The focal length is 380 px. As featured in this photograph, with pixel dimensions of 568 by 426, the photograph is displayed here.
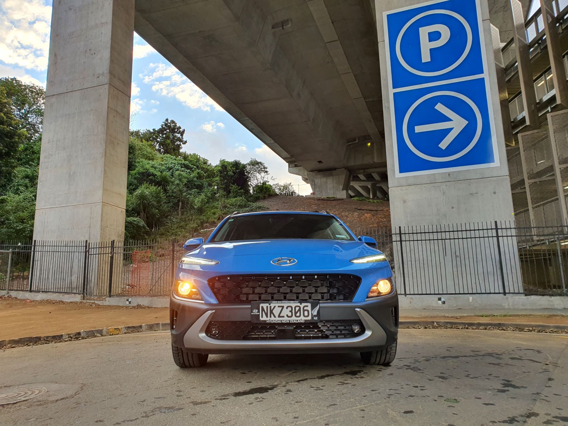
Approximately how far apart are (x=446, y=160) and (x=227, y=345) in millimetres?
8872

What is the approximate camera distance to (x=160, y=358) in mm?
4285

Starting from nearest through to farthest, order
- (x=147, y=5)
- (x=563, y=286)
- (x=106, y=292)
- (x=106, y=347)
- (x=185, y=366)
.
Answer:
(x=185, y=366) < (x=106, y=347) < (x=563, y=286) < (x=106, y=292) < (x=147, y=5)

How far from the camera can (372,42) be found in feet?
64.0

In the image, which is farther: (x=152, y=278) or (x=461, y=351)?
(x=152, y=278)

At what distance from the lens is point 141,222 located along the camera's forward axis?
22875mm

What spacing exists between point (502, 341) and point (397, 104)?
24.2ft

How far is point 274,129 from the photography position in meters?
26.9

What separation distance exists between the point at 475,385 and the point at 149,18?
17.4 metres

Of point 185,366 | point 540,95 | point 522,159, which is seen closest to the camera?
point 185,366

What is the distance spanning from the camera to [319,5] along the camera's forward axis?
16.0 meters

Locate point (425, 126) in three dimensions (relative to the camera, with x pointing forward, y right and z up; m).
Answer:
(10.36, 3.86, 2.37)

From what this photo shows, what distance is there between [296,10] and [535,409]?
17.9m

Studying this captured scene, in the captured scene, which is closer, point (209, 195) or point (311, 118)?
point (311, 118)

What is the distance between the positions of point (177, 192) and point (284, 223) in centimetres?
2583

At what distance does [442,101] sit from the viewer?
10328 mm

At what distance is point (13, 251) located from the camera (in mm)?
13461

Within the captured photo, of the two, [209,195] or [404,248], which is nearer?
[404,248]

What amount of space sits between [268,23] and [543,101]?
1493 centimetres

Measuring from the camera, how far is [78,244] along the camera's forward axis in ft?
41.6

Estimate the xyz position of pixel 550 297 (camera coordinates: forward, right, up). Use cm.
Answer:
(887, 622, -198)

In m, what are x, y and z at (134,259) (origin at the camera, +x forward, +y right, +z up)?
(15.70, -6.19, -1.93)

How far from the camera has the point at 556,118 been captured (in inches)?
605
